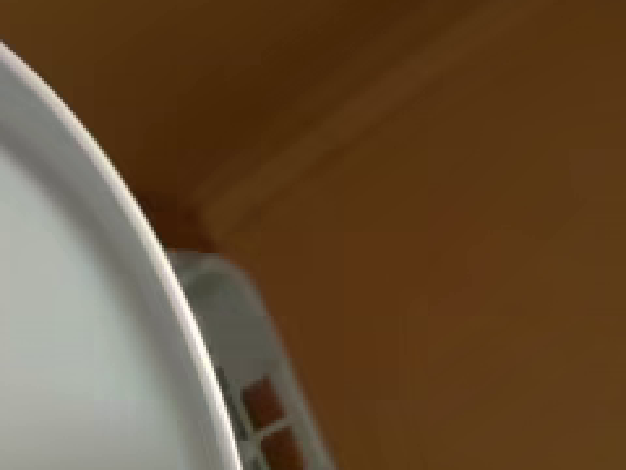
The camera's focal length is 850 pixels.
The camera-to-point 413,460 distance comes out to 58.0 cm.
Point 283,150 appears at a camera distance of 63.5 cm.
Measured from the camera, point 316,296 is 62.5 cm away.
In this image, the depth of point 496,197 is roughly 57.4 cm.
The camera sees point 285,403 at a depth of 49.8 cm.
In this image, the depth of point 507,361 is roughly 55.9 cm.
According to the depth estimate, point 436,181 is 59.4 cm from the camera.
